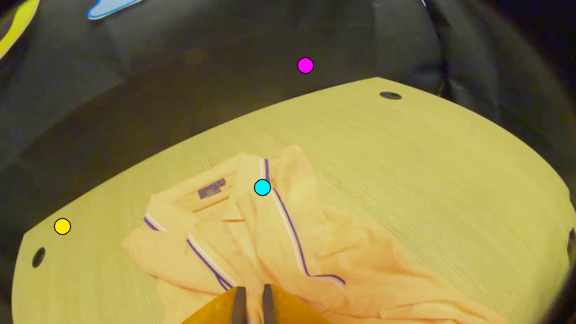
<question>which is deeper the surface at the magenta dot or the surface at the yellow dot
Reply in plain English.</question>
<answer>Between the surface at the magenta dot and the surface at the yellow dot, the one lying at greater depth is the surface at the magenta dot.</answer>
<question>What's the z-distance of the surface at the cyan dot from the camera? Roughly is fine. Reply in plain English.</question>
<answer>Along the camera's viewing axis, the surface at the cyan dot is 24 centimetres out.</answer>
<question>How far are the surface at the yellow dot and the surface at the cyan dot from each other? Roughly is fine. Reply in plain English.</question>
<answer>The real-world distance between the surface at the yellow dot and the surface at the cyan dot is approximately 46 centimetres.</answer>
